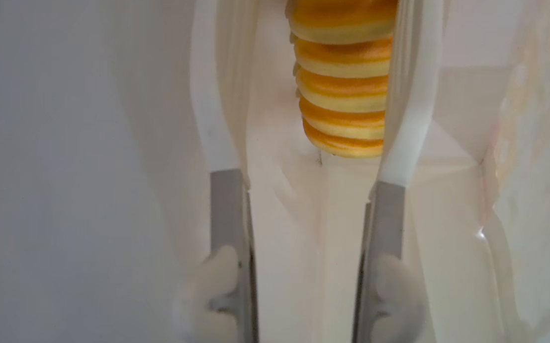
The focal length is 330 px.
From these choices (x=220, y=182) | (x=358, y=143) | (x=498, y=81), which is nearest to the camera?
(x=220, y=182)

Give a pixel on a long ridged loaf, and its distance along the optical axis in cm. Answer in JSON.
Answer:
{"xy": [339, 30], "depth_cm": 13.5}

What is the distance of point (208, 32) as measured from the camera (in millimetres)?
82

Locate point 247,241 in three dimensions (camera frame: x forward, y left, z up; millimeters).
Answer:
(71, 6, -14)

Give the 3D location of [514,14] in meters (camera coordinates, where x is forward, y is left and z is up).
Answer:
(0.170, -0.124, 0.076)

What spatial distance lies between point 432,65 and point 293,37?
9.4cm

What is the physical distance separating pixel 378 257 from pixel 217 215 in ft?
0.113

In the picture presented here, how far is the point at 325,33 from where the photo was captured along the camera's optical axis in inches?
5.42

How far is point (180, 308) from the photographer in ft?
0.213

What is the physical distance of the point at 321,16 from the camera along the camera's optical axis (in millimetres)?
137

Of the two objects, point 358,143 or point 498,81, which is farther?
point 498,81

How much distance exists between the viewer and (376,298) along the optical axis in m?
0.063

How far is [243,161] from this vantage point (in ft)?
0.260

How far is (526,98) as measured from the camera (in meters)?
0.184

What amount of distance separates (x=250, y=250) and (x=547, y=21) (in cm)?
18.7

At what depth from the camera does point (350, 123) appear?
0.160m

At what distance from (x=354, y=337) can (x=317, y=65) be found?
111 mm
